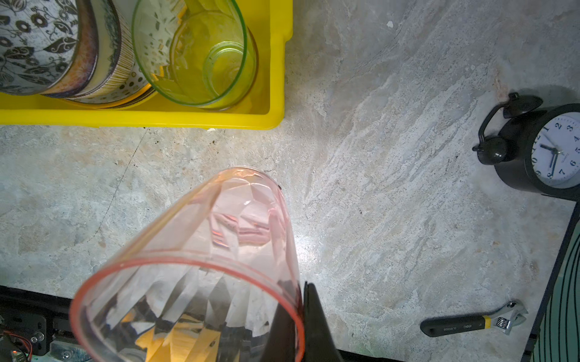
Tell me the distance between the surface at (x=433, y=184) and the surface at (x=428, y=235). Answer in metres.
0.071 metres
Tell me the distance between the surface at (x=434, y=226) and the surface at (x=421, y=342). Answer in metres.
0.179 metres
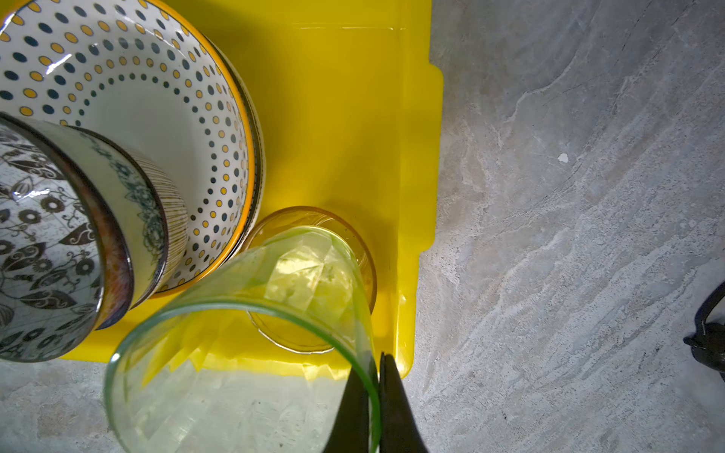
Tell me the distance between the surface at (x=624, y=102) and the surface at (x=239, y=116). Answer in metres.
0.300 metres
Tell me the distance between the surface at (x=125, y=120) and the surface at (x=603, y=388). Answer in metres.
0.474 metres
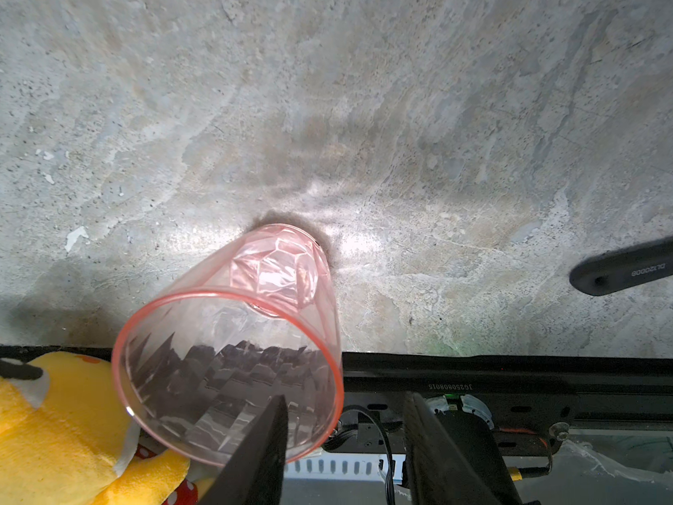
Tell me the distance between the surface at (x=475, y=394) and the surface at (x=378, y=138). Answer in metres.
0.190 metres
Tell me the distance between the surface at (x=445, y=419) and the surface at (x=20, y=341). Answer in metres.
0.319 metres
